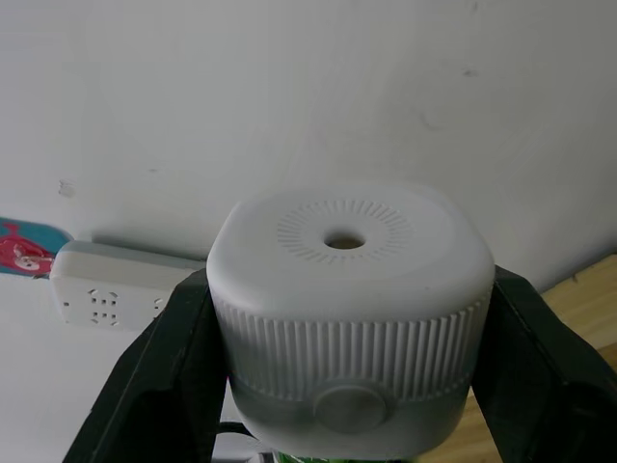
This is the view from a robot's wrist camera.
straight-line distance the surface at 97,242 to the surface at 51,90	12.0 centimeters
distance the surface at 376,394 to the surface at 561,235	25.7 centimeters
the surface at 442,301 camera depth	6.2 centimeters
